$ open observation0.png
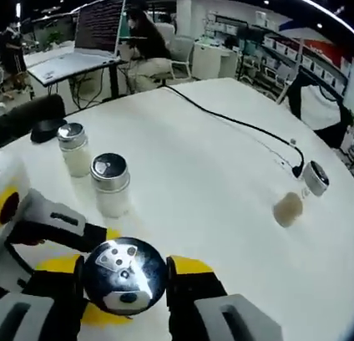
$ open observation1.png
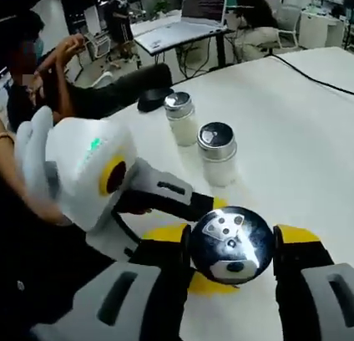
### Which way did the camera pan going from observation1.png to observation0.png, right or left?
right

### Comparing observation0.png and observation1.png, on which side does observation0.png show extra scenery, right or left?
right

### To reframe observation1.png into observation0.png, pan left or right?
right

